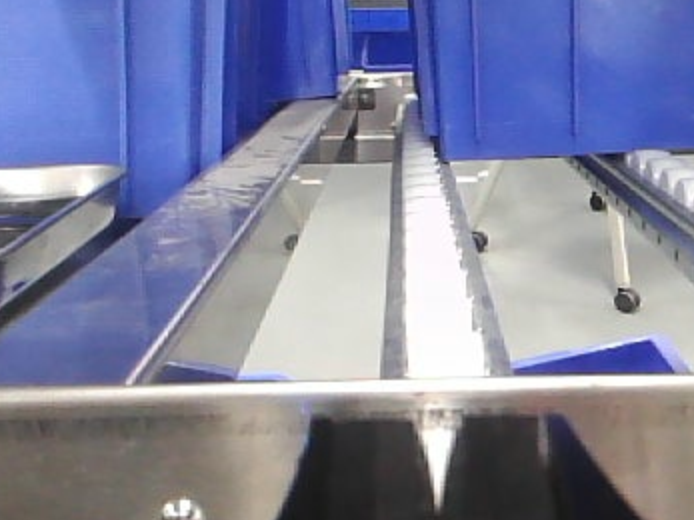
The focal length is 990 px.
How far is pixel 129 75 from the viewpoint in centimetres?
48.3

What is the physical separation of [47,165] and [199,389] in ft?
0.981

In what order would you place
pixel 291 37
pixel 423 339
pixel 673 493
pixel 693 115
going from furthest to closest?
pixel 291 37
pixel 693 115
pixel 423 339
pixel 673 493

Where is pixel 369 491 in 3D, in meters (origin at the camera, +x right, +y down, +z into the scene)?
(0.002, 0.022, 0.097)

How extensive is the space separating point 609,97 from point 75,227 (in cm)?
39.4

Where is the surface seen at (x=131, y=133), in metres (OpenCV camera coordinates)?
(-0.105, -0.062, 0.490)

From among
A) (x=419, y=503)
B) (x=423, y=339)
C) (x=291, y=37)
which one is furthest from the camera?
(x=291, y=37)

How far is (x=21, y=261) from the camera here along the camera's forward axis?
34.4 cm

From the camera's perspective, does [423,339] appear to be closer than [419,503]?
No

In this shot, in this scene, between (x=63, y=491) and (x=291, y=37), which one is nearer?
(x=63, y=491)

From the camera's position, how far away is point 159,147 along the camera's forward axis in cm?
49.5

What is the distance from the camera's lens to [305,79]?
2.943ft

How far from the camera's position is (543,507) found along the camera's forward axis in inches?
3.68

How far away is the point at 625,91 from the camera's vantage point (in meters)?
0.653

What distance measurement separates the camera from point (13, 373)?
0.241 m

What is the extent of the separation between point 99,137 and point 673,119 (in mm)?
386

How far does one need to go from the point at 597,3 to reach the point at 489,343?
0.401m

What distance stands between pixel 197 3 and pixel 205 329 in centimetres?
23.4

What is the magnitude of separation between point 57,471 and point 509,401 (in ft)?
0.298

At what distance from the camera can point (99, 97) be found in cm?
48.1

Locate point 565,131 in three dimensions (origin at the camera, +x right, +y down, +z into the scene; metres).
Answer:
(0.150, -0.089, 0.670)

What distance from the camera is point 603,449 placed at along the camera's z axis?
0.199 m
